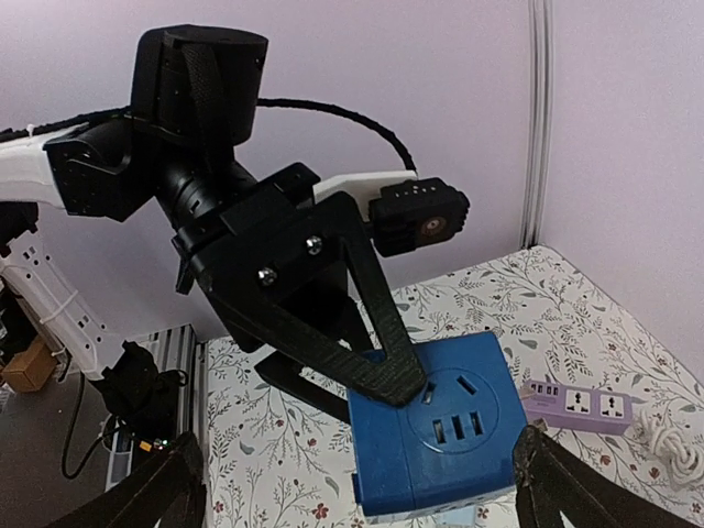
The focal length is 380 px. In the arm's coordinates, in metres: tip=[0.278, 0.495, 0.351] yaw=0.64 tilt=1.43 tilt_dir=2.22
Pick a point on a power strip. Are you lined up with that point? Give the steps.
Power strip: at (570, 407)
Spot straight below the gripper: (364, 478)
Error right in the picture ≈ 0.233 m
Error up in the picture ≈ 0.181 m
Picture right, in the arm's axes = (cos(yaw), sin(yaw)) = (cos(0.64), sin(0.64)) = (0.802, 0.597)
Picture up, in the arm's axes = (-sin(yaw), cos(yaw)) = (-0.597, 0.802)
Move = error right × picture right + error up × picture up = 0.233 × (0.802, 0.597) + 0.181 × (-0.597, 0.802) = (0.079, 0.284) m
Goal = tip + move = (0.278, 0.495) + (0.079, 0.284) = (0.357, 0.779) m
Distance to move = √(0.079² + 0.284²) = 0.295 m
Lined up (within 0.02 m)? 0.295 ≥ 0.02, so no
